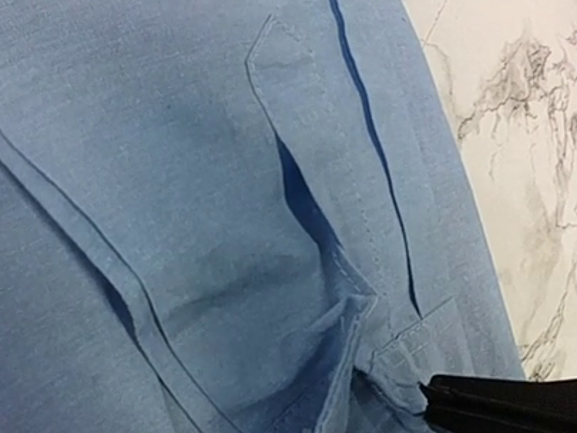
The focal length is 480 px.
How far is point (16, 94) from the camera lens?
3.50 inches

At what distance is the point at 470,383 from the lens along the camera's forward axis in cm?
11.7

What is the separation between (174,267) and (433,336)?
9.6cm

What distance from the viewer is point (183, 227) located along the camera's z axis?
0.109m

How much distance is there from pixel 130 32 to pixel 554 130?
0.237 meters

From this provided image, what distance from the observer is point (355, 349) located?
13.4 cm

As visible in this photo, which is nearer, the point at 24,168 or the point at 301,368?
the point at 24,168

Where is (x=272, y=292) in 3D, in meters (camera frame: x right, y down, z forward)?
(-0.004, 0.019, 0.122)

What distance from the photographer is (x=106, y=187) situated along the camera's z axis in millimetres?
100

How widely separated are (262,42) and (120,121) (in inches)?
1.83

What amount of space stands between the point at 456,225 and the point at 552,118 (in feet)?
0.433

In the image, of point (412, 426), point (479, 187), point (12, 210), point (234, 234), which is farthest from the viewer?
point (479, 187)

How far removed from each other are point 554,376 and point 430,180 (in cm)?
15.4

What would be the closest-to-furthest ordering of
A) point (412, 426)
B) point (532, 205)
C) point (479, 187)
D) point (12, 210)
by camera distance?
point (12, 210) → point (412, 426) → point (479, 187) → point (532, 205)

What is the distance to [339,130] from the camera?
14.1 centimetres

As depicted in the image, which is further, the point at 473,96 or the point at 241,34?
the point at 473,96

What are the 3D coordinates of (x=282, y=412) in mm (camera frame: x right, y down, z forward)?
(-2, 52, 120)

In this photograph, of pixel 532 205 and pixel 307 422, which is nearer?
pixel 307 422

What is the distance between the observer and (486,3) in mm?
217

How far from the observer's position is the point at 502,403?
0.106 metres

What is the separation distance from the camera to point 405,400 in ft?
0.481

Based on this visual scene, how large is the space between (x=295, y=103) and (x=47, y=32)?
6.7 centimetres

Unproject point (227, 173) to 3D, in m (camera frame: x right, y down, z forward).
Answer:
(-0.015, -0.011, 0.116)
